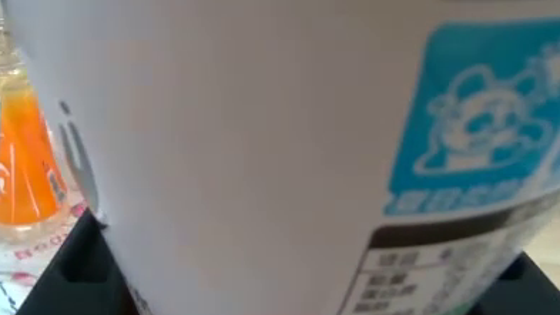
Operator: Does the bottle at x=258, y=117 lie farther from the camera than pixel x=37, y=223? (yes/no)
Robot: no
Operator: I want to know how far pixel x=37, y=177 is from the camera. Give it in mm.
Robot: ~393 millimeters
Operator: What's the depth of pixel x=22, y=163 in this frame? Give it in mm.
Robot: ~381 millimeters
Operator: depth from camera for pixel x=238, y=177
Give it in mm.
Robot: ~48 millimeters
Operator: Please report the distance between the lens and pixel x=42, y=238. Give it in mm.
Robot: ~405 millimeters
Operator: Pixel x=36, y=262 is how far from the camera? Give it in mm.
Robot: ~377 millimeters
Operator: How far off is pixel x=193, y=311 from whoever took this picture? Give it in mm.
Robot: ~67 millimeters
